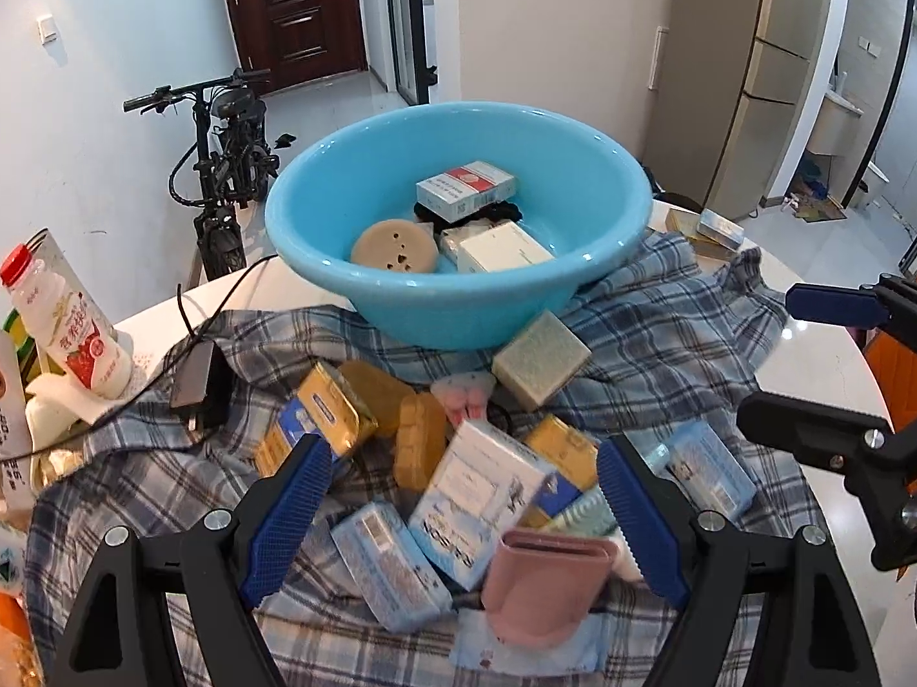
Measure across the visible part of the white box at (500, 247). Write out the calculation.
Physical size: about 6.5 cm
Endpoints: (456, 254), (537, 242)
Size in the image = sqrt((537 - 456)^2 + (254 - 242)^2) = 82 px
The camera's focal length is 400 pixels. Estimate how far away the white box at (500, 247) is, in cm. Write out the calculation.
Depth = focal length * physical size / size in the image = 400 * 6.5 / 82 = 31.7 cm
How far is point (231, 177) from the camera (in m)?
1.31
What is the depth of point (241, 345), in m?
0.29
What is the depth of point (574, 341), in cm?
25.1
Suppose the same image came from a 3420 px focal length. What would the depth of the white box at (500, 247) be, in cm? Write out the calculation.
Depth = focal length * physical size / size in the image = 3420 * 6.5 / 82 = 271.1 cm
